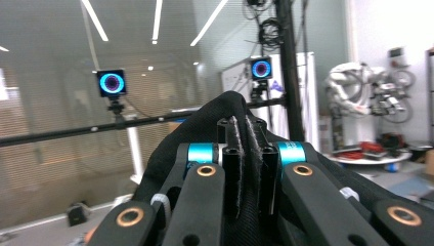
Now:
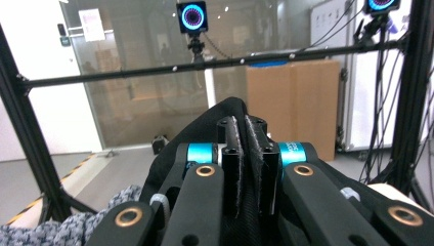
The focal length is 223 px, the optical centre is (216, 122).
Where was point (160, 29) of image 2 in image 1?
[78, 86]
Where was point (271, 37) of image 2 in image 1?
[193, 93]
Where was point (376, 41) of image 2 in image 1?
[264, 99]
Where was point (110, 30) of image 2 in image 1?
[13, 87]
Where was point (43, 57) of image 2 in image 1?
out of view
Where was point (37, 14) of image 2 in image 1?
out of view
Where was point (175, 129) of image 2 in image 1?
[97, 193]
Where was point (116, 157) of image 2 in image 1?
[14, 239]
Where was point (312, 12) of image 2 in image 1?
[222, 75]
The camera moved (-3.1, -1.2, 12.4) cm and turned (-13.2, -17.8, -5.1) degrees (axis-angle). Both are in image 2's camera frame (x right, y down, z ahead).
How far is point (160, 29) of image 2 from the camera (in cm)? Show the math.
Same point in image 1: (78, 86)
Lens distortion: small
Corrected for the turn = (78, 86) rotated by (13.2, 17.8, 5.1) degrees = (161, 30)
Shift in x = 161 - 160 = 1 px, too small to triangulate
Estimated depth: about 242.4 cm
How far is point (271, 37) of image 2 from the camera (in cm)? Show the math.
Same point in image 1: (193, 93)
Lens distortion: small
Corrected for the turn = (193, 93) rotated by (13.2, 17.8, 5.1) degrees = (269, 38)
Shift in x = 269 - 271 = -2 px, too small to triangulate
Estimated depth: about 245.1 cm
